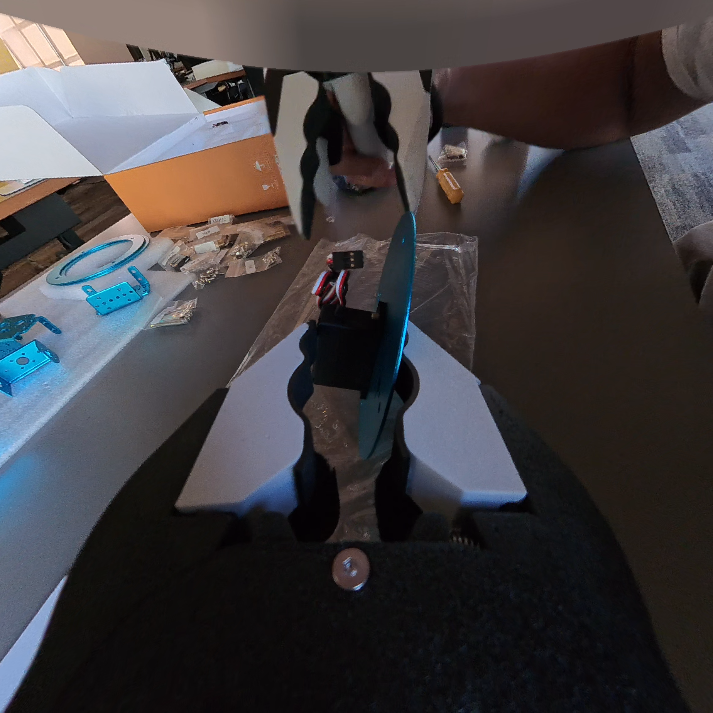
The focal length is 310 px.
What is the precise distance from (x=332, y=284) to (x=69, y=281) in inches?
15.36

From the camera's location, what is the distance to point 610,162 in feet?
1.096

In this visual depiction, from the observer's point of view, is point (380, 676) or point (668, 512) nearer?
point (380, 676)

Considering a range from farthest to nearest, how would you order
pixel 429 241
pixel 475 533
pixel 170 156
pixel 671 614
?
1. pixel 170 156
2. pixel 429 241
3. pixel 671 614
4. pixel 475 533

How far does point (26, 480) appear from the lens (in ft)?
0.722

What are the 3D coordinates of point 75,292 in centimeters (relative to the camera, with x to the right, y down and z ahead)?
(-32.6, -7.5, 36.2)

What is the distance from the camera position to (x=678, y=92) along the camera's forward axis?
0.903 feet

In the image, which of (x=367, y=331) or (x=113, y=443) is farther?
(x=113, y=443)

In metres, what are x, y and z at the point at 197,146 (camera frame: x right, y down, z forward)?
(-0.276, -0.365, 0.538)

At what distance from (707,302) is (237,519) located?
12.78 inches

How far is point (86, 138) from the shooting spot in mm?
563

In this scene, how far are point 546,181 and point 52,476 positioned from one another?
515 millimetres

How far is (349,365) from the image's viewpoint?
0.490 feet

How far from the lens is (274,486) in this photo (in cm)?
6.7

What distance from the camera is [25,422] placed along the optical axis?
0.252 meters

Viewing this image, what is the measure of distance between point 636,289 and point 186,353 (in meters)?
0.355

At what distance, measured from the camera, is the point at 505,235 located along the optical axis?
0.949 feet

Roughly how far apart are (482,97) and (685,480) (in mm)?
349

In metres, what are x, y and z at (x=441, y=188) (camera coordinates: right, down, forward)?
(0.101, -0.198, 0.363)

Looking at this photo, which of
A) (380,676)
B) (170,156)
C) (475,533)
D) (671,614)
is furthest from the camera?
(170,156)

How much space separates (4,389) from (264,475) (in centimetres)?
35.5

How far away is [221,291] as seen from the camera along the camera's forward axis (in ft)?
1.072

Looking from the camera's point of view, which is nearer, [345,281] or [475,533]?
[475,533]
